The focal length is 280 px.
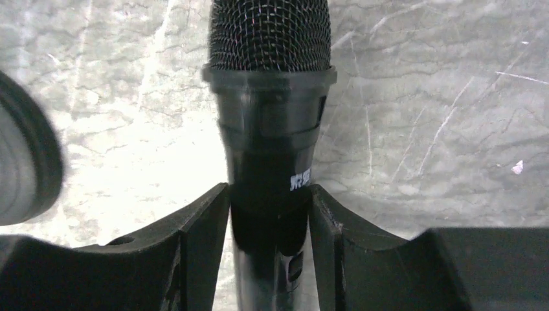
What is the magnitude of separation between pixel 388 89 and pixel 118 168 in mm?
161

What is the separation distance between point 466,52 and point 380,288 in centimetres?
11.4

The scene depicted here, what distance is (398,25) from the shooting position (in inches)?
4.75

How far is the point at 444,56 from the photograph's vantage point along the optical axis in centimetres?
12.1

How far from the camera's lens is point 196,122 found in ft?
0.501

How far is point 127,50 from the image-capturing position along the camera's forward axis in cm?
14.7

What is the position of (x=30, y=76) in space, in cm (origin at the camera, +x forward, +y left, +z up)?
(16.3, 14.6, 4.5)

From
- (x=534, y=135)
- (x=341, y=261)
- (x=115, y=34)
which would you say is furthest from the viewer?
(x=115, y=34)

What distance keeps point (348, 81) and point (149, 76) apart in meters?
0.103

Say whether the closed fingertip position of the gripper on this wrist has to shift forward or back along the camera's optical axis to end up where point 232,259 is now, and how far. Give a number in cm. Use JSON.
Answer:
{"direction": "forward", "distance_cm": 3.0}

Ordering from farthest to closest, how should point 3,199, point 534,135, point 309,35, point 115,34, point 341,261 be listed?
point 3,199
point 115,34
point 534,135
point 309,35
point 341,261

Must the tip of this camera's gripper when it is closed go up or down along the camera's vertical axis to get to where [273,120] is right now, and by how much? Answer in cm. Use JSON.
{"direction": "up", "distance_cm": 3.2}

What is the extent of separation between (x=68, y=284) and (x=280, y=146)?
8.1 centimetres

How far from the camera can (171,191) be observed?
17.1 cm

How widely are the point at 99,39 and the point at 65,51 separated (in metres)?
0.024

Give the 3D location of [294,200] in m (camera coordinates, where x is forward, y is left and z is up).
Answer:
(0.126, -0.007, -0.021)

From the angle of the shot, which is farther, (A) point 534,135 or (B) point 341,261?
(A) point 534,135

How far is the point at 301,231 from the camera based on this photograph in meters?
0.135

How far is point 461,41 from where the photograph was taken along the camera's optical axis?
11.8 cm

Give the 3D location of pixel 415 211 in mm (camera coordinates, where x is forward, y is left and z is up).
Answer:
(146, -71, -30)

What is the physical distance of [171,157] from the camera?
0.163 meters

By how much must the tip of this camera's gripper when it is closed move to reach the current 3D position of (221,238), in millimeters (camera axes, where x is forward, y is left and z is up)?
(-17, 22, -21)

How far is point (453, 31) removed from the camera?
0.386 ft

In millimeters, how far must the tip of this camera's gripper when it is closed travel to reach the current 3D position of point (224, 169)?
29

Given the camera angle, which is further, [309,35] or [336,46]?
[336,46]

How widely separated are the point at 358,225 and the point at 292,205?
1.69 inches

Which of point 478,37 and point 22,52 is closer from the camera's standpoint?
point 478,37
